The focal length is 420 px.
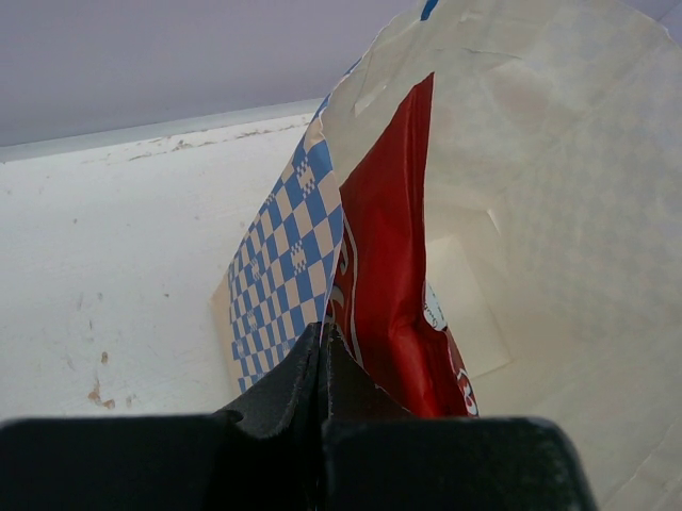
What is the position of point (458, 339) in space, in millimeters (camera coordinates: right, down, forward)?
(114, 83, 427)

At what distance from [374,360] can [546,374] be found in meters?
0.33

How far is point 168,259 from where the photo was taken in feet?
1.25

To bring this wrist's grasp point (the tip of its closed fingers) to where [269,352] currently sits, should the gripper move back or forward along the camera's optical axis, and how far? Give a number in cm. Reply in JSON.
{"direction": "forward", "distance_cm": 6.9}

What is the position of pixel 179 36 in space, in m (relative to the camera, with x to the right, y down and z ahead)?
(-0.145, -0.191, 0.353)

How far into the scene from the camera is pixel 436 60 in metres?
0.24

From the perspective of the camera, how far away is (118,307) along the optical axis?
14.09 inches

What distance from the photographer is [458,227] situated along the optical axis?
1.478ft

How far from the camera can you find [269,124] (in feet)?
1.50

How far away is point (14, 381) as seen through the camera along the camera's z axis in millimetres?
322

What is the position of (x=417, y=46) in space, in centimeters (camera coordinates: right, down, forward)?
(3.5, -10.8, 20.9)

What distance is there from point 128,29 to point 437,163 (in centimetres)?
27.3

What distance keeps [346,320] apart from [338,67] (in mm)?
399

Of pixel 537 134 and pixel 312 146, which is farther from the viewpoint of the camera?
pixel 537 134

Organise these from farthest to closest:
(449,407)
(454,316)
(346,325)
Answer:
(454,316) > (346,325) > (449,407)

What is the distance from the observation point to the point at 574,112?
0.30 meters

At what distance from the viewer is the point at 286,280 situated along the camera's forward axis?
177mm

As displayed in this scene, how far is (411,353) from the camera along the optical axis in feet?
0.40

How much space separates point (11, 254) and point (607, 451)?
0.51 m

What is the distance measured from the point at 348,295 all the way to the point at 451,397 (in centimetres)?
4.6

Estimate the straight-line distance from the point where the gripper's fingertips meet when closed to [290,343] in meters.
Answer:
0.04

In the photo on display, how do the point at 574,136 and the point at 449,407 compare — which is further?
the point at 574,136

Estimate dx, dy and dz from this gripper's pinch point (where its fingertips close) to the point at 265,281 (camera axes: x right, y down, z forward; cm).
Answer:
(-3.2, -1.3, 5.5)

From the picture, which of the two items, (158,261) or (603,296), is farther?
(158,261)

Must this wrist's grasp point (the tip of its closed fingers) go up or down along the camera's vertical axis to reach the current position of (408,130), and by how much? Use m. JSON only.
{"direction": "up", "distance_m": 0.062}

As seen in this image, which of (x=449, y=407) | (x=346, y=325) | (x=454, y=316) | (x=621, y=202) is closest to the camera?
(x=449, y=407)

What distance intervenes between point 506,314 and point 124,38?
43.6cm
